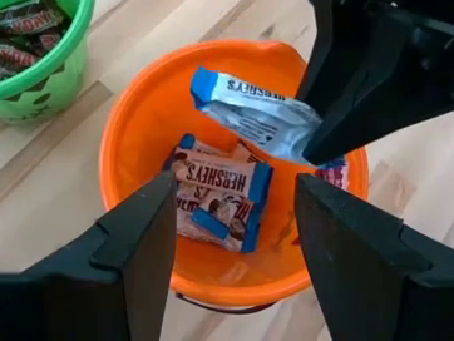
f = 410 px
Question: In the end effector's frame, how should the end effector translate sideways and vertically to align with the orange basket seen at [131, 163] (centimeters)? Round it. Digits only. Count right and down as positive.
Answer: -6, 7

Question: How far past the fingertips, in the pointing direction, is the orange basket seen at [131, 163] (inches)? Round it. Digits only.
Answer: 6

